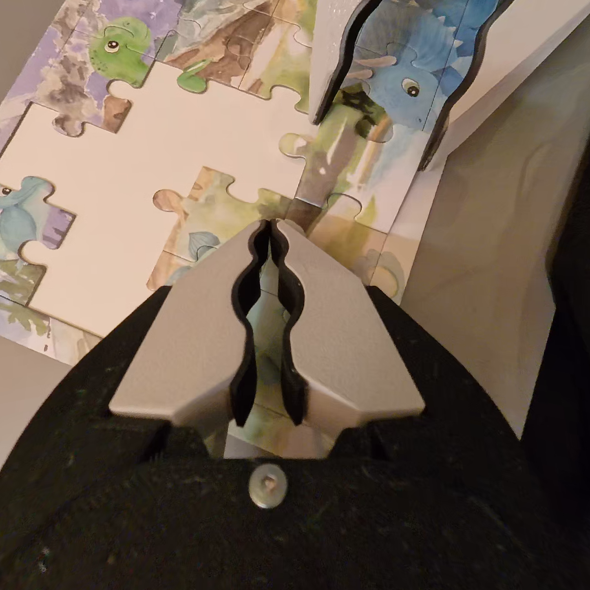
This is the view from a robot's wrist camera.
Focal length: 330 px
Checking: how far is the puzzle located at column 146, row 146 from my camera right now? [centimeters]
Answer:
About 15.2 centimeters.
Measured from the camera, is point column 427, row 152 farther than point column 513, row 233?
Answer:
no
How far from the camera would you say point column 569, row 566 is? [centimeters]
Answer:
It's about 5.3 centimeters away.
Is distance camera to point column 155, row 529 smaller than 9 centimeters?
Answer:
yes
